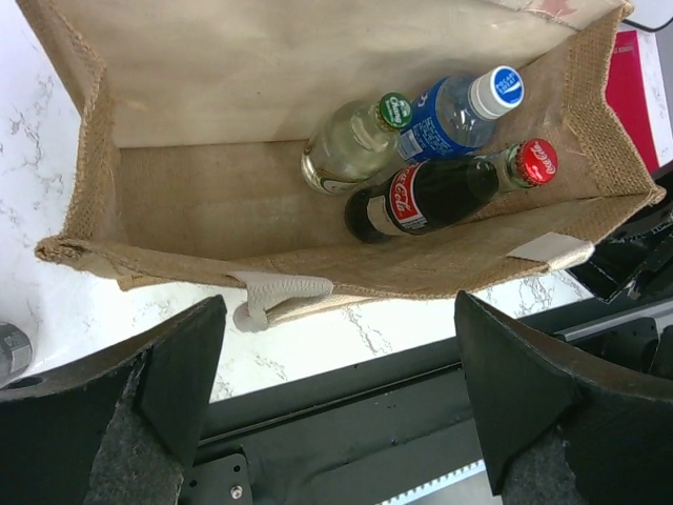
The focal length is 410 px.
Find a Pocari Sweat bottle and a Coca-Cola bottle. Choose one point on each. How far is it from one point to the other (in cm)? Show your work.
Pocari Sweat bottle: pixel (456, 113), depth ≈ 30.7 cm
Coca-Cola bottle: pixel (431, 195), depth ≈ 30.7 cm
Offset in the image plane ≈ 6.4 cm
Depth offset = 30.7 − 30.7 = 0.0 cm
Distance = √(offset in the image plane² + depth offset²) = √(6.4² + 0.0²) = 6.4 cm
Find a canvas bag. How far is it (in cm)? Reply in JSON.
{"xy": [185, 88], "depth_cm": 31.2}
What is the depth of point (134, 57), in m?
0.252
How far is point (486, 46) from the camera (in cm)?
28.8
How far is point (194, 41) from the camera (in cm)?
25.6
